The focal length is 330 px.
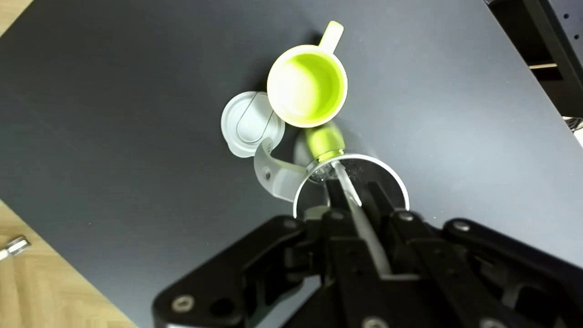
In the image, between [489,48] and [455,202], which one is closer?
[489,48]

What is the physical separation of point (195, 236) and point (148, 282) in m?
0.114

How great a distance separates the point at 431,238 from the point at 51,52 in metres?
0.525

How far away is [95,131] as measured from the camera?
46.8cm

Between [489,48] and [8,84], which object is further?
[8,84]

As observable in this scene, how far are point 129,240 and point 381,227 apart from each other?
477mm

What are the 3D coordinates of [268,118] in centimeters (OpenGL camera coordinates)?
(-3.3, 6.3, -44.6)

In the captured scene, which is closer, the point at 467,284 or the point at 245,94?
the point at 467,284

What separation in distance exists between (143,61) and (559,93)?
2.007ft

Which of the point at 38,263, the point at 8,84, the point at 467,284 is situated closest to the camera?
the point at 467,284

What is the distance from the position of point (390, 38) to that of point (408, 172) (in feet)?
0.596

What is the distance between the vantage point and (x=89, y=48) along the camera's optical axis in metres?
0.440

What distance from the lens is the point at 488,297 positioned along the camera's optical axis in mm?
78

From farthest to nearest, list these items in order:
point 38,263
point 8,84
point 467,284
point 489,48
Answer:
point 38,263 → point 8,84 → point 489,48 → point 467,284

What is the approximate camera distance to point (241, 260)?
10.0 cm

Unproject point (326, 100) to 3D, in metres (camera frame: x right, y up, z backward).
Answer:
(0.041, 0.081, -0.418)

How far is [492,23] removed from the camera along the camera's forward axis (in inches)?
16.54

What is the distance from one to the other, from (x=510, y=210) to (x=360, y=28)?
33.4 centimetres

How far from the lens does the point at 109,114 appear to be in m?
0.461

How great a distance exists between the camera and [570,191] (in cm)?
47.0

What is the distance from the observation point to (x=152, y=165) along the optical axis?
478 mm

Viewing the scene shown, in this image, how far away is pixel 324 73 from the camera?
0.402m

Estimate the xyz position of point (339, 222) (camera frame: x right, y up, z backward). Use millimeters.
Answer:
(17, -21, -124)
